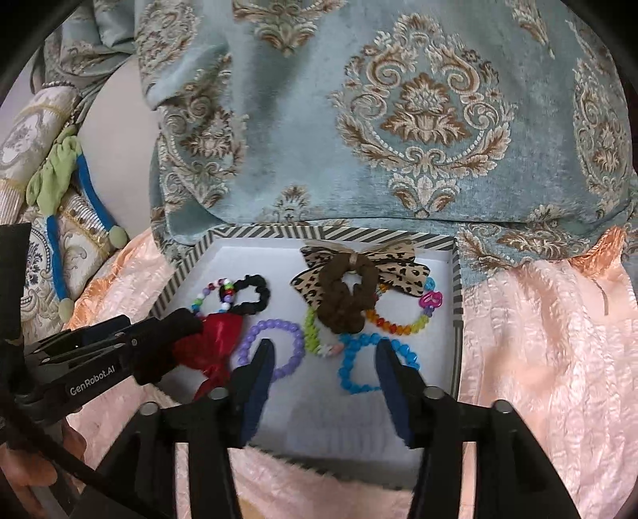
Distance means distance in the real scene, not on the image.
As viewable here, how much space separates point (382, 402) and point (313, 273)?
151mm

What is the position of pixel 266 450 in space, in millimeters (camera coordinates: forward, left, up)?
(138, 38, -115)

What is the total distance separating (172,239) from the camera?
15.09 inches

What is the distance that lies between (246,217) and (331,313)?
0.737 ft

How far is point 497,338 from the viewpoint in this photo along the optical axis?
6.72 inches

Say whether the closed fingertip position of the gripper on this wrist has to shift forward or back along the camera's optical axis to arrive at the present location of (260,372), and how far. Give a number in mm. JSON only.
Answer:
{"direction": "back", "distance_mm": 36}

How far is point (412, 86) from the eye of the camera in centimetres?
19.6

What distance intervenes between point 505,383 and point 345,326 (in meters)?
0.145

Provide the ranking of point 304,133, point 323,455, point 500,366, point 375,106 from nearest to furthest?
1. point 323,455
2. point 500,366
3. point 375,106
4. point 304,133

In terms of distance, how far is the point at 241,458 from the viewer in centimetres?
16.2

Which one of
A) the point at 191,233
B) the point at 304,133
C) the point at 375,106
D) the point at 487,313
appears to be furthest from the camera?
the point at 191,233

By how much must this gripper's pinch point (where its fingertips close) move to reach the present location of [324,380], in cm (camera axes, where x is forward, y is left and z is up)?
(6.7, -0.2, -4.5)

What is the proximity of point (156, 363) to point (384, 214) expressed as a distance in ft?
0.968

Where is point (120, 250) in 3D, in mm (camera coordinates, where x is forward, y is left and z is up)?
(592, 649, 108)

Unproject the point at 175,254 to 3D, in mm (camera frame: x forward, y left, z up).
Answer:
(368, 251, 51)

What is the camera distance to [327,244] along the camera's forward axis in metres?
0.275

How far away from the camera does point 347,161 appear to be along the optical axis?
0.264m

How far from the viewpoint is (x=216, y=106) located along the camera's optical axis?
283 millimetres

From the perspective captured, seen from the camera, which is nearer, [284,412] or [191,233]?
[284,412]

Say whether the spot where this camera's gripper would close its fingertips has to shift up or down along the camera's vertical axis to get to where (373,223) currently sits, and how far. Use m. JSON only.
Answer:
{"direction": "up", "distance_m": 0.105}

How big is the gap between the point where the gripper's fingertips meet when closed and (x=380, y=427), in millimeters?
64

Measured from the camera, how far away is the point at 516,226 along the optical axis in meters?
0.228

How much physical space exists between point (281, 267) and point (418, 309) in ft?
0.543

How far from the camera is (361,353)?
20.5cm

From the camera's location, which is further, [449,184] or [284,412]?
[449,184]

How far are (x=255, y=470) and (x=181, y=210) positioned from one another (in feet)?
1.273

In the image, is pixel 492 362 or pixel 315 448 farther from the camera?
pixel 492 362
